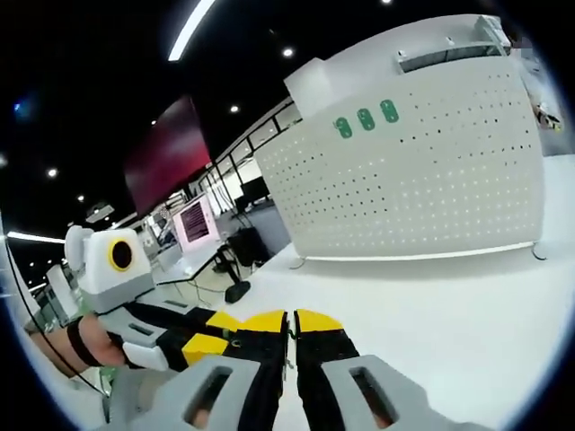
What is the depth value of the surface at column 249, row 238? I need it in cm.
268.9
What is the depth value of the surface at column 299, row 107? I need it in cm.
257.2
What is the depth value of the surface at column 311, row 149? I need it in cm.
41.1
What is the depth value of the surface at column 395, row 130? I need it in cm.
27.6
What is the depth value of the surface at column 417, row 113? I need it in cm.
23.3
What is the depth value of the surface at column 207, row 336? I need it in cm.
9.3
